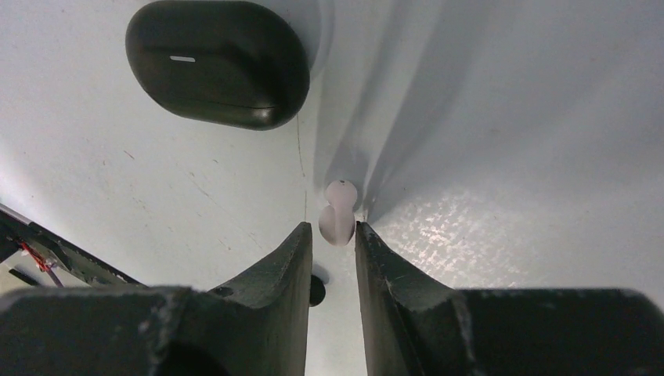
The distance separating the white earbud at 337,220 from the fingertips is 0.8 cm.
